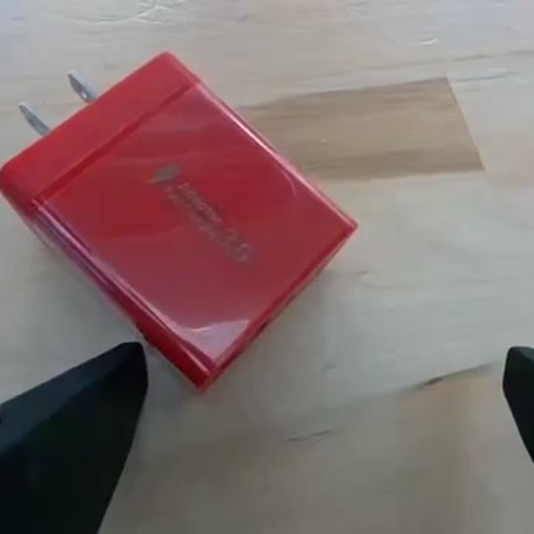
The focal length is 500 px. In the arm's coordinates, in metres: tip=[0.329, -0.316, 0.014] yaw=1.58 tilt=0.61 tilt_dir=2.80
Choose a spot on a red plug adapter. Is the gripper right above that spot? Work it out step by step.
Red plug adapter: pixel (153, 185)
Spot straight below the gripper: (319, 368)
Gap right in the image ≈ -0.038 m
Gap up in the image ≈ 0.029 m
Image right, in the arm's axes = (cos(yaw), sin(yaw)) = (cos(1.58), sin(1.58)) = (-0.009, 1.000)
Image up, in the arm's axes = (-sin(yaw), cos(yaw)) = (-1.000, -0.009)
Move = gap right × image right + gap up × image up = -0.038 × (-0.009, 1.000) + 0.029 × (-1.000, -0.009) = (-0.029, -0.038) m
Goal = tip + move = (0.329, -0.316) + (-0.029, -0.038) = (0.300, -0.354) m
Length of the move = √((-0.029)² + (-0.038)²) = 0.048 m
Lined up (within 0.02 m)? 0.048 ≥ 0.02, so no
